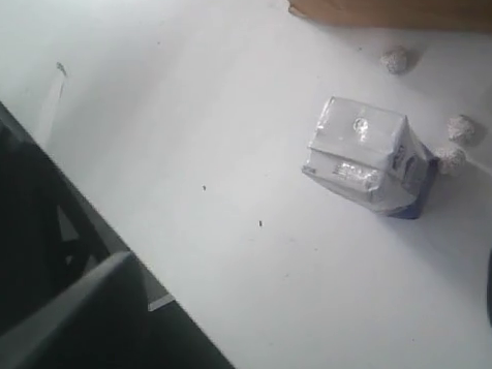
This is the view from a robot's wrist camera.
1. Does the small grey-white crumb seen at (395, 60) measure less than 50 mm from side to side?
Yes
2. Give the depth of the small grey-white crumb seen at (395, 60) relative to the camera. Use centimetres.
37.0
